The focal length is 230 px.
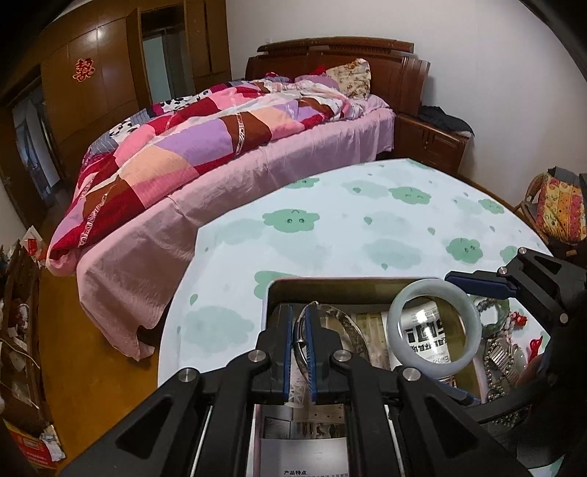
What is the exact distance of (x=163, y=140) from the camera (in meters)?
0.608

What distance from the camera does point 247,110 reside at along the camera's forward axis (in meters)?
0.832

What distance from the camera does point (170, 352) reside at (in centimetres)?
17.9

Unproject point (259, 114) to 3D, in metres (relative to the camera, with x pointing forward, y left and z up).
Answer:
(0.816, 0.156, 0.586)

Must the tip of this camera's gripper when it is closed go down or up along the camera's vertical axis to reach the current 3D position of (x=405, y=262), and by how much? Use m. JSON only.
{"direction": "up", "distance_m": 0.024}

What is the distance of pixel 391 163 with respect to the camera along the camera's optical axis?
1.190 ft

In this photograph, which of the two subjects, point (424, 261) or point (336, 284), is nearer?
point (336, 284)

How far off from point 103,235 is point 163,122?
22.25 inches

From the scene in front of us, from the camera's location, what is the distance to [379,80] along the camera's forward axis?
3.985 ft

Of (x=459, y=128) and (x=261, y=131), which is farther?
(x=459, y=128)

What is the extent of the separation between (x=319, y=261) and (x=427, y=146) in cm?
147.8

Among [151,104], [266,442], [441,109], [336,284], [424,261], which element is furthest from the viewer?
[151,104]

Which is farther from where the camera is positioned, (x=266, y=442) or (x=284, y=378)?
(x=266, y=442)

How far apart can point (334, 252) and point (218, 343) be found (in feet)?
0.478

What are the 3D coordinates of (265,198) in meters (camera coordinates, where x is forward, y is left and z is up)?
(0.298, 0.041, 0.074)

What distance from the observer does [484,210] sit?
0.925ft

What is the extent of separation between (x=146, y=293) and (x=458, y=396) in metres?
0.776

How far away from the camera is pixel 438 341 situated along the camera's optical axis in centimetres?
15.6

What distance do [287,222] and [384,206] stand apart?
0.134 meters

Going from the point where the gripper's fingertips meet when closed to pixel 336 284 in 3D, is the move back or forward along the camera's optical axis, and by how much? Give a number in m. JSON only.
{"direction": "forward", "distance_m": 0.042}

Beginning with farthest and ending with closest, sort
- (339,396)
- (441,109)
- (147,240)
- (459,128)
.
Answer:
(441,109) → (459,128) → (147,240) → (339,396)

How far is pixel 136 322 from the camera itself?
60.6 centimetres

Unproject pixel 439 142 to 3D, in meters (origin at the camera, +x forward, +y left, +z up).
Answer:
(1.117, -0.930, 0.713)

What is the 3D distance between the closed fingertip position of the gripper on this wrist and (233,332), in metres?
0.075

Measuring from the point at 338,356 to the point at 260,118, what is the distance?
3.109 feet

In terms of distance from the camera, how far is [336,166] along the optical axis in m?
1.023

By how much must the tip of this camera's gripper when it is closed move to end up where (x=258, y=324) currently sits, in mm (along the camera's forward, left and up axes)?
(50, 31, -25)
